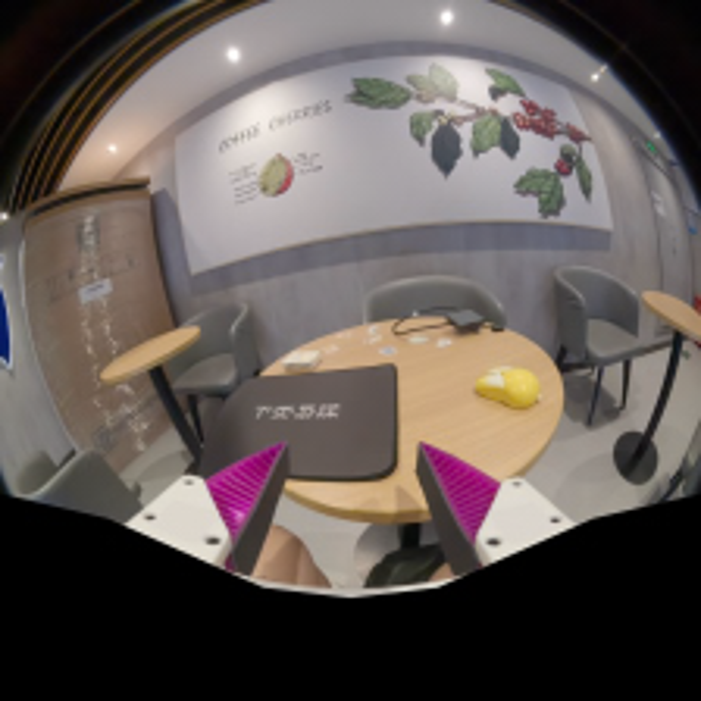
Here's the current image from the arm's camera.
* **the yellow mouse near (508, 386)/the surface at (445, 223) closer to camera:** yellow mouse near (508, 386)
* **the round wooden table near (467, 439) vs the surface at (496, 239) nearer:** round wooden table near (467, 439)
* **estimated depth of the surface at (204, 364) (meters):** 1.7
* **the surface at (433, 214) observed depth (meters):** 1.3
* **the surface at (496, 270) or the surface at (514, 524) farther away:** surface at (496, 270)
